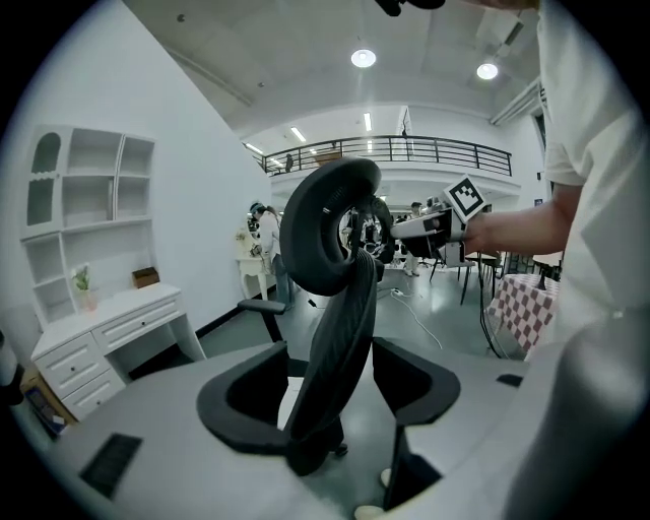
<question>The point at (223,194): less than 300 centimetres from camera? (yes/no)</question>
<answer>yes</answer>
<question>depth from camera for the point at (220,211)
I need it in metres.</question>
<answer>around 1.586 metres</answer>
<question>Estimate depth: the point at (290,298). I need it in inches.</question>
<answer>around 83.4 inches</answer>
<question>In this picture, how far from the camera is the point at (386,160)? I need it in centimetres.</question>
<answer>around 339.9 centimetres</answer>
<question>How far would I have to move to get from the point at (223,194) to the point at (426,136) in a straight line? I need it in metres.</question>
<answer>around 4.982 metres</answer>
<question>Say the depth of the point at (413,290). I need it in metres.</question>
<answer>around 2.534 metres</answer>
